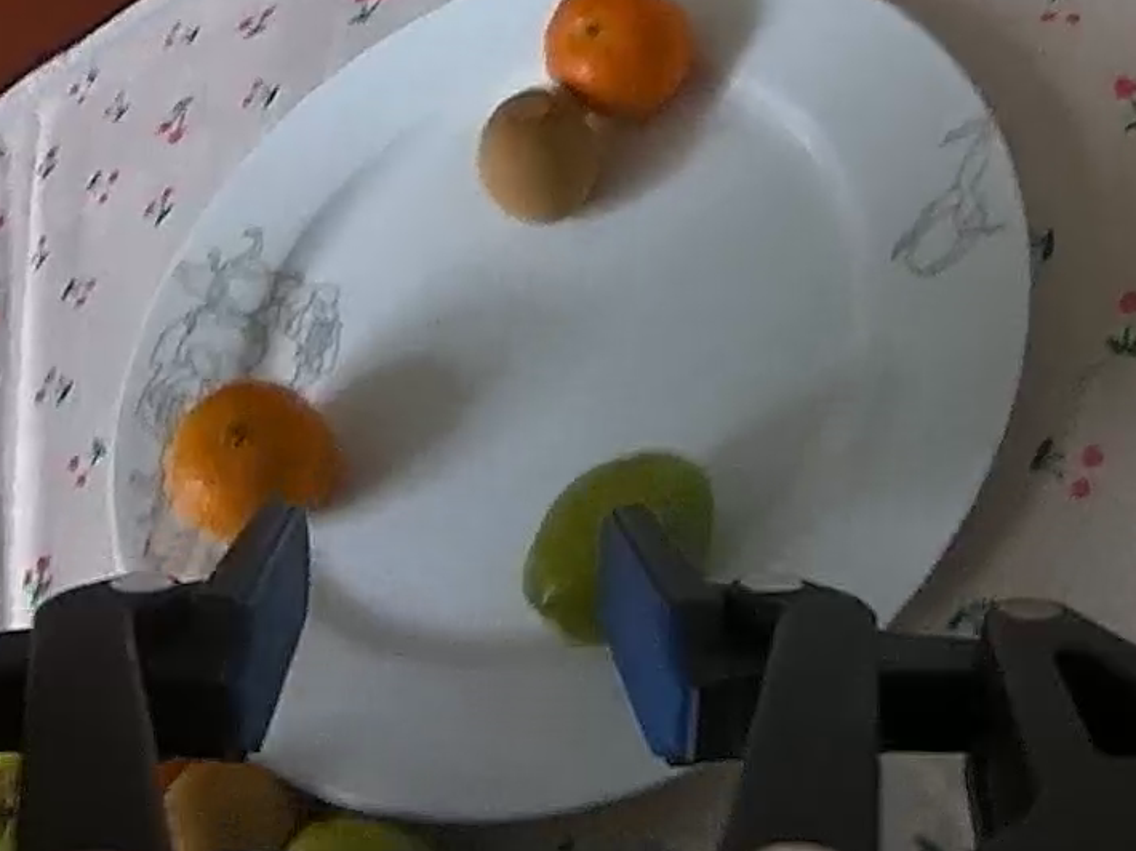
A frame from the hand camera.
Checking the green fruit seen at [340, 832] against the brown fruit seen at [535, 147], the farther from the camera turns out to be the brown fruit.
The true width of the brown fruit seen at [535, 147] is 1.1 in.
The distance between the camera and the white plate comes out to 8.9 in.
